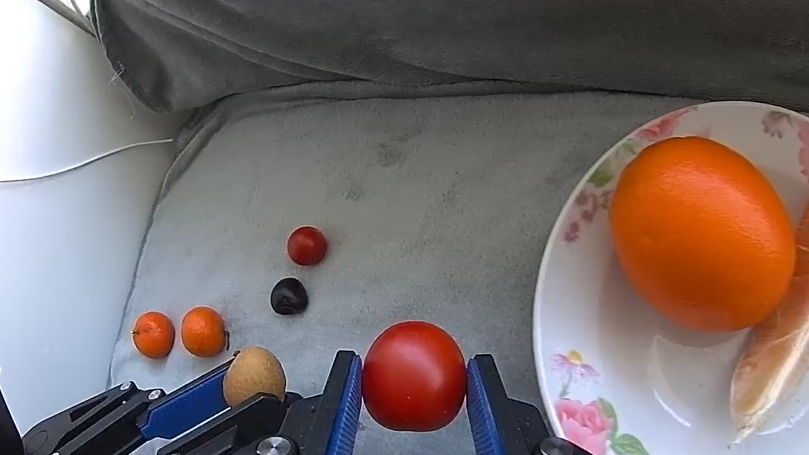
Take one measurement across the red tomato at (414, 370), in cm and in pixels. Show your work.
Physical size ~ 3.2 cm
Opposite edges: (414, 321), (414, 430)
Size in the image = 430 - 321 = 109 px
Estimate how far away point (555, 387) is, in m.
0.151
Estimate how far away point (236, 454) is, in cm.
7.5
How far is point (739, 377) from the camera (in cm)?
11.8
